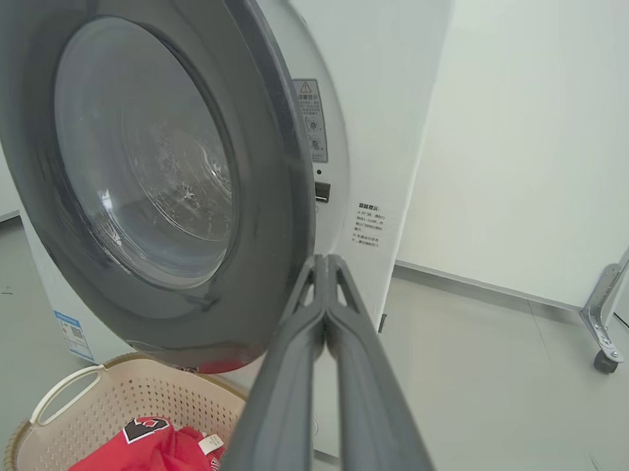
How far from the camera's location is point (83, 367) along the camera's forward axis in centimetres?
59.7

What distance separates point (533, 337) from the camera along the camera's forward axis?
2.705 ft

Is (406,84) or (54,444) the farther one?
(54,444)

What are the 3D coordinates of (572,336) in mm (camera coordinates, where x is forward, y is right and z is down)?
(841, 704, 275)

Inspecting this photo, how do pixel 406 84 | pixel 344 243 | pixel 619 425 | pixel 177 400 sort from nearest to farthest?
pixel 406 84 → pixel 344 243 → pixel 177 400 → pixel 619 425

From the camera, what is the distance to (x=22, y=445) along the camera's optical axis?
1.105 feet

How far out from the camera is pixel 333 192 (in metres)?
0.327

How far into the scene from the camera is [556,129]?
74.4cm

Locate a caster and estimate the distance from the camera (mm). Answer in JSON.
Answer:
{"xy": [606, 362], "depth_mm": 715}

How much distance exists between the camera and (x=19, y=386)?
543 millimetres

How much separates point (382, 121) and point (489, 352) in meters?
0.716

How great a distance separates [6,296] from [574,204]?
1414 mm

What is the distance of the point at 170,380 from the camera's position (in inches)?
18.84

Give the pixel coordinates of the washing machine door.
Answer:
[278, 195]

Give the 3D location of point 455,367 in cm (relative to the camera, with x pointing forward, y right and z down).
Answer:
(70.7, 31.9, 30.0)

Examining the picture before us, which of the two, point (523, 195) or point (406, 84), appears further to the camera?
point (523, 195)

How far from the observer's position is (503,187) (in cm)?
82.0

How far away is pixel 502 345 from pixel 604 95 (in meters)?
0.606

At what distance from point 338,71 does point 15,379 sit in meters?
0.758
